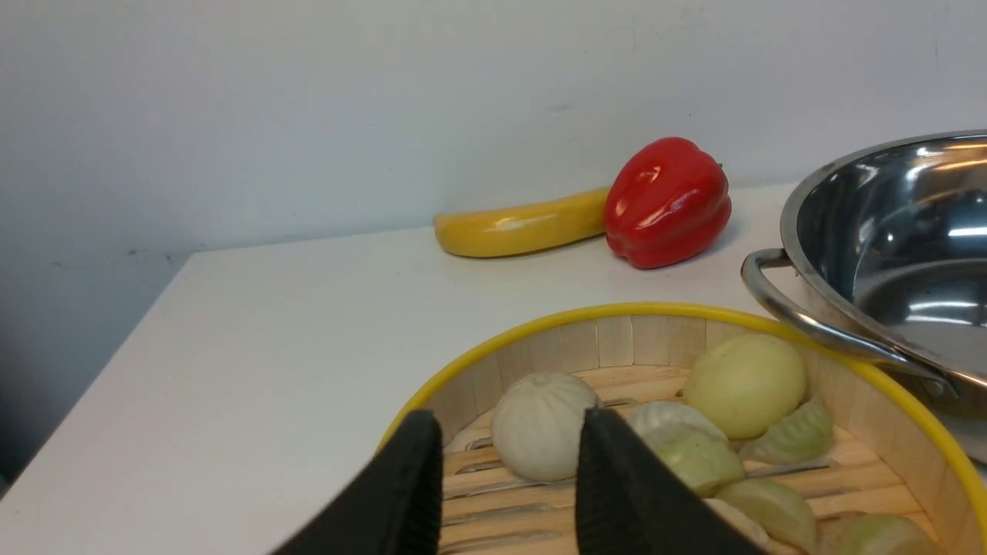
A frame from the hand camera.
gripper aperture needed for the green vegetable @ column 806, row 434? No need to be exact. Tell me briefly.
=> Probably around 2 centimetres.
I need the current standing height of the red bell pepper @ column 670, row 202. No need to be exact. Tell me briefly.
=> Its top is 7 centimetres up.
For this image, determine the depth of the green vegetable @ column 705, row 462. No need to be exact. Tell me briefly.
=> Depth: 28 centimetres.
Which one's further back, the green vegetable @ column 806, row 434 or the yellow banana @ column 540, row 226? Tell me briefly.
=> The yellow banana, I'd say.
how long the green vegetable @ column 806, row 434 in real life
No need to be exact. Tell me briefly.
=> 4 centimetres, roughly.
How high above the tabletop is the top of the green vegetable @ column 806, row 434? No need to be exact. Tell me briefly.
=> It reaches 4 centimetres.
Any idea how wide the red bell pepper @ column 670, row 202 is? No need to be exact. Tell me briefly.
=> Just about 8 centimetres.
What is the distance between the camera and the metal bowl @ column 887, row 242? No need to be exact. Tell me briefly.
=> 43 centimetres from the camera.
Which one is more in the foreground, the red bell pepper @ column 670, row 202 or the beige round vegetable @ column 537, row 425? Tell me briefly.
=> The beige round vegetable is closer.
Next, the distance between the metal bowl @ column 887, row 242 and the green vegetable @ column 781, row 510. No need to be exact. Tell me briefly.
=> It's about 24 centimetres.
